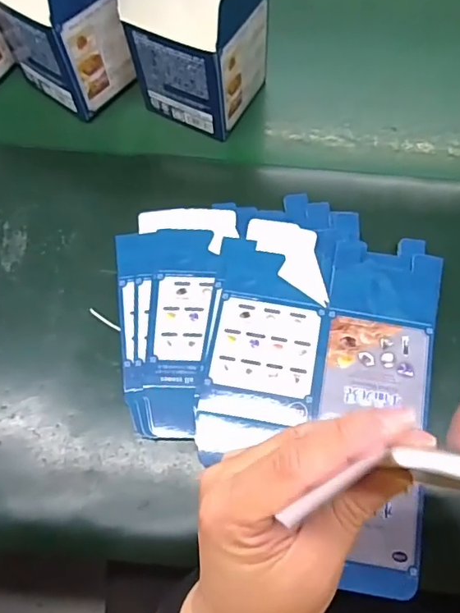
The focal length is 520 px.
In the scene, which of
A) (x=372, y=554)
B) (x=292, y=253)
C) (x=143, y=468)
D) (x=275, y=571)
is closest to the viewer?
(x=275, y=571)

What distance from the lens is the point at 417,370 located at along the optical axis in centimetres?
36.3

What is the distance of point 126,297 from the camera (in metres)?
0.41

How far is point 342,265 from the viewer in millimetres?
394

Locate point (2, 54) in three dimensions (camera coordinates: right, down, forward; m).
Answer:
(-0.199, -0.222, 0.481)

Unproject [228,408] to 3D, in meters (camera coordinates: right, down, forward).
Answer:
(0.000, 0.072, 0.361)

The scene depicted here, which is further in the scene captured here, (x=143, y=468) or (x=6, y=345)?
(x=6, y=345)

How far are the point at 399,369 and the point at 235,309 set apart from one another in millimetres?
127

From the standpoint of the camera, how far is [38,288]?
416 mm

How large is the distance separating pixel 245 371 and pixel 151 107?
25.7cm

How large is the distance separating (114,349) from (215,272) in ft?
0.32

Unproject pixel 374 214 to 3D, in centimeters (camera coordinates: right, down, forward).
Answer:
(12.1, -7.5, 42.6)

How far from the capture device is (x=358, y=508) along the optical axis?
19.3cm

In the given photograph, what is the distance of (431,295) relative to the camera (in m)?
0.38

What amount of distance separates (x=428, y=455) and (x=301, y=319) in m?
0.23

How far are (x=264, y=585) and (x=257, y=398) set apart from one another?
17.7 centimetres

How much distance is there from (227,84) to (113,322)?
0.690ft

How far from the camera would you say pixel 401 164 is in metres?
0.44

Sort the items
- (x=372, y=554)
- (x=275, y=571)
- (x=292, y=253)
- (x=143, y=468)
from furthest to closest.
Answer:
(x=292, y=253)
(x=143, y=468)
(x=372, y=554)
(x=275, y=571)

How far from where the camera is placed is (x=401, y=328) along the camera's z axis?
1.226 feet

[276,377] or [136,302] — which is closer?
[276,377]

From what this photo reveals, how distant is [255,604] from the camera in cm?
19.3

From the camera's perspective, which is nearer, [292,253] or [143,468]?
[143,468]
